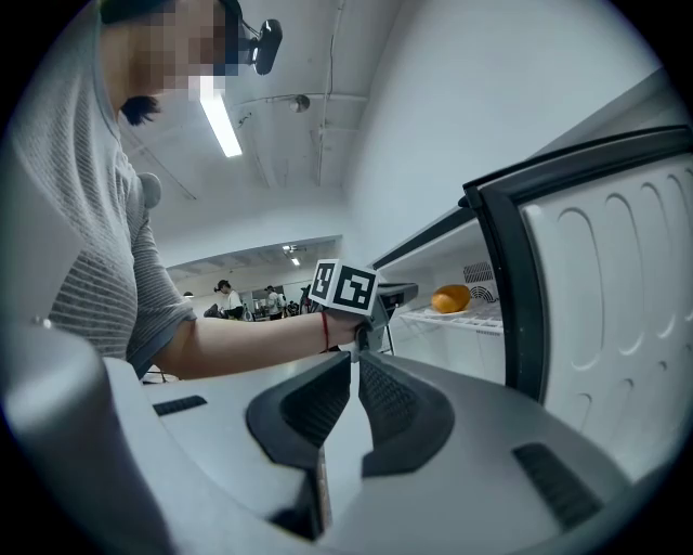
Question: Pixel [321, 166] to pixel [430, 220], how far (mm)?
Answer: 1958 mm

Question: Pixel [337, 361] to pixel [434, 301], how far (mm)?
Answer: 320 mm

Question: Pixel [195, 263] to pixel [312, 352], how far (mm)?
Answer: 3113 mm

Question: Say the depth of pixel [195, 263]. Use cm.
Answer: 211.4 cm

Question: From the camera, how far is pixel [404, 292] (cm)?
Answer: 26.4 cm

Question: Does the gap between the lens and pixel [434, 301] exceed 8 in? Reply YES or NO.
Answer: YES

